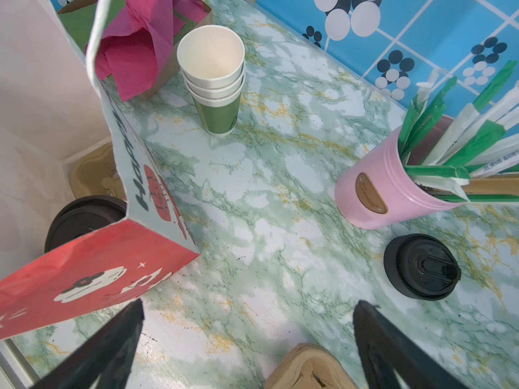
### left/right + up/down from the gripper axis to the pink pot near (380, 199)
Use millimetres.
Right by 174 mm, down by 46 mm.

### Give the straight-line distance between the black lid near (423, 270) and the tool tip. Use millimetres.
About 345 mm.

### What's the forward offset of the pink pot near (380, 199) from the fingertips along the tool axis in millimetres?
About 183 mm.

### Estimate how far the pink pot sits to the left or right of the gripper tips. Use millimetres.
Right by 174 mm.

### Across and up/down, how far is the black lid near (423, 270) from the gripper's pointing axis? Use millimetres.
Right by 259 mm, down by 149 mm.

